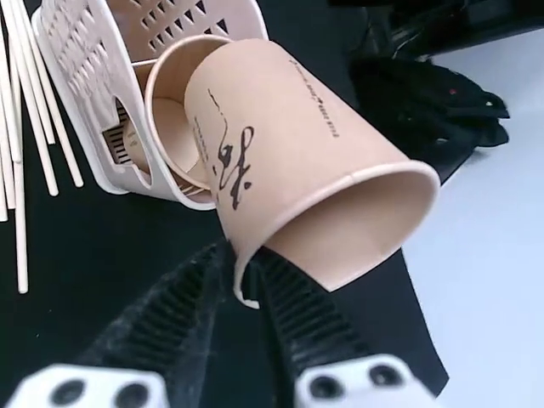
- is the camera less than 66 cm away from the point at (467, 175)
- no
- How far back from the lens is the point at (82, 300)? No need to be exact. Answer in a sentence.
- I'd say 30 cm.
- Find the distance between the point at (422, 42) and the camera. No need to be exact. Tell me briefly.
- Estimated at 159 cm.
